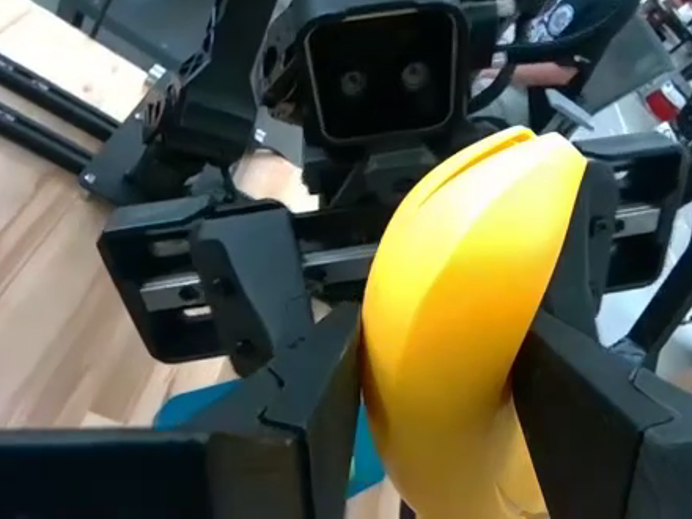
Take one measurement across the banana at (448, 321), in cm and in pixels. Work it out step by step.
Physical size ≈ 3.0 cm
Edges: (360, 311), (527, 330)
Size in pixels = √((527 − 360)² + (330 − 311)²) = 168 px
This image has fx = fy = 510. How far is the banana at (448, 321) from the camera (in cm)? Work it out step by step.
Depth = focal length × physical size ÷ size in pixels = 510 × 3.0 ÷ 168 = 9.1 cm
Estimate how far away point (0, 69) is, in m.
0.490
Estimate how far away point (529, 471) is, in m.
0.106
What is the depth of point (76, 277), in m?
0.452
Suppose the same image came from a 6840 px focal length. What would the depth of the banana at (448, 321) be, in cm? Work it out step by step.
Depth = focal length × physical size ÷ size in pixels = 6840 × 3.0 ÷ 168 = 122.1 cm
